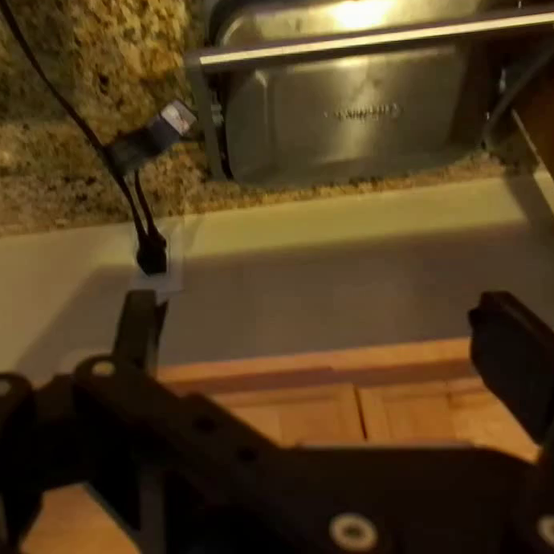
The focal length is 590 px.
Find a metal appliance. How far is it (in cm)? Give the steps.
Position in the image: (352, 87)
Endpoints: (189, 80), (527, 80)
Size in the image = 527 - 189 = 338 px
True size ≈ 33.1 cm
Depth = focal length · true size / size in the image = 590 · 33.1 / 338 = 57.8 cm
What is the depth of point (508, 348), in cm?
14.2
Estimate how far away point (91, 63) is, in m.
0.727
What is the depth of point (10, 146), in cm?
83.2
